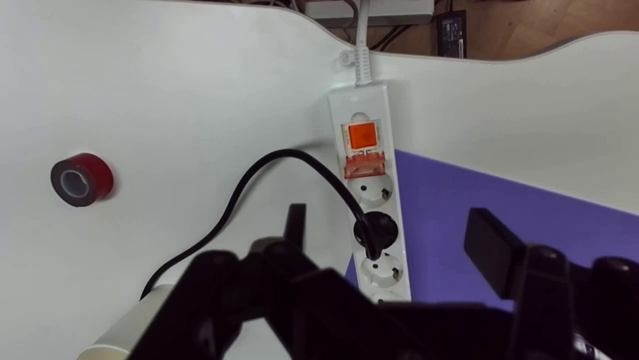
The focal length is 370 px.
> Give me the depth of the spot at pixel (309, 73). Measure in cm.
It's roughly 32.8 centimeters from the lens.
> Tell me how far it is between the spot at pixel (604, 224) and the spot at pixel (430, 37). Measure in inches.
~31.2 inches
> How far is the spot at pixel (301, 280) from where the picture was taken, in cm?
The spot at pixel (301, 280) sits about 9.5 centimeters away.
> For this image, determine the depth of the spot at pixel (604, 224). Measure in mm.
About 348 millimeters.
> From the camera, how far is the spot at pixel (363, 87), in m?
Close to 0.291 meters.
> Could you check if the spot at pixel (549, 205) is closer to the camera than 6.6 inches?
No
